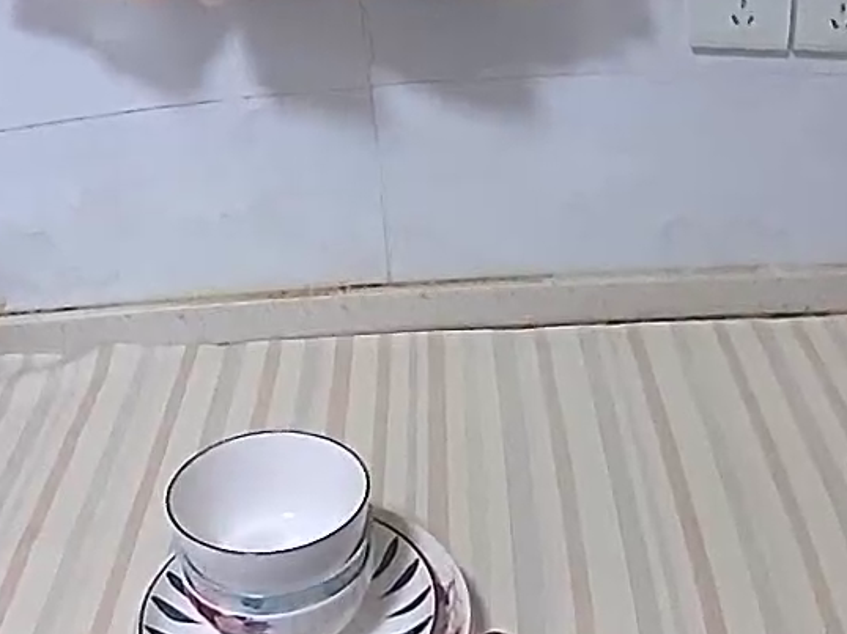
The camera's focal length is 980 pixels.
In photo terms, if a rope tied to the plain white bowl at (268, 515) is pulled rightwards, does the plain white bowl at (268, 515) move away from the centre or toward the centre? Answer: toward the centre
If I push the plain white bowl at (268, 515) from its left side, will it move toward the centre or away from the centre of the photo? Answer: toward the centre
